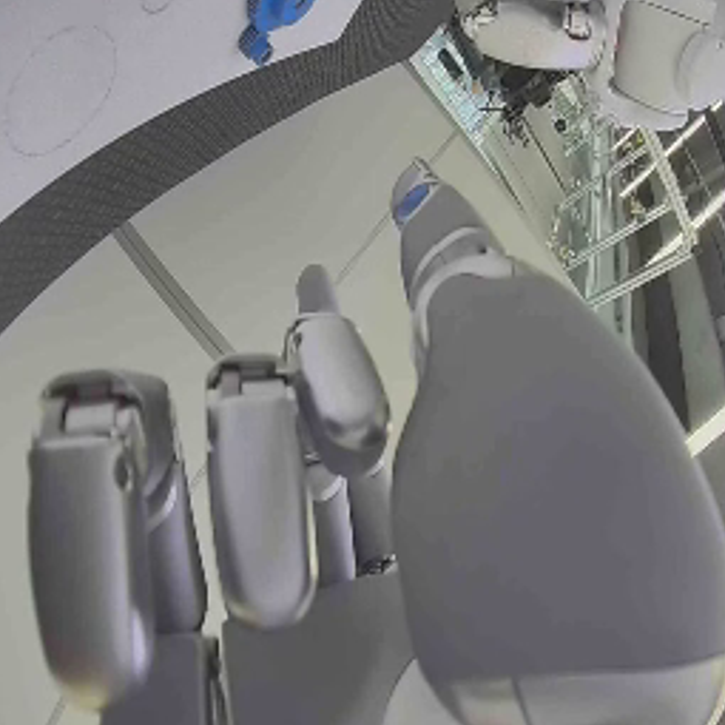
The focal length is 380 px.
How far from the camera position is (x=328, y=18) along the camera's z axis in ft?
1.052

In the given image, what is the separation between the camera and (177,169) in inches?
13.35

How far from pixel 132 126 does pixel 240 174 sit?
2.974 ft

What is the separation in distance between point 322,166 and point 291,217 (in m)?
0.173

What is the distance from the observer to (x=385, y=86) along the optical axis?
1226mm

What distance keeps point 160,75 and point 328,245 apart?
3.480 feet

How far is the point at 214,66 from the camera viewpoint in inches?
9.74

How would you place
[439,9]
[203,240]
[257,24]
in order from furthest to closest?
1. [203,240]
2. [439,9]
3. [257,24]

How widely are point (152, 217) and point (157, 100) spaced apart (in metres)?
0.819

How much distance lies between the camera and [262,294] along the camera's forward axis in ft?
3.738

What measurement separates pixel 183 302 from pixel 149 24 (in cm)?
88.9

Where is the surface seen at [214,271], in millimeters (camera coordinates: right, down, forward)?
(-419, -200, 1040)

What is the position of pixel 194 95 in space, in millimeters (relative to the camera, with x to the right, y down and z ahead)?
(-135, -162, 259)

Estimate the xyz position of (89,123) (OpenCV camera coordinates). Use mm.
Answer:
(-165, -108, 181)

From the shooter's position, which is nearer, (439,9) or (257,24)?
(257,24)

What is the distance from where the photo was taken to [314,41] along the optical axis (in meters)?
0.342

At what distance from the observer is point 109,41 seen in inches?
5.80

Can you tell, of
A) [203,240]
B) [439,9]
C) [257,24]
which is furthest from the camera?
[203,240]

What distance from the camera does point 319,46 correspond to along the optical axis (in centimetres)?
37.0

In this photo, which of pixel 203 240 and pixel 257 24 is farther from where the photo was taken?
pixel 203 240

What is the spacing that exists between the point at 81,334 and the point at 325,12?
89.8 centimetres

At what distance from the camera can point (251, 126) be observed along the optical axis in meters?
0.408
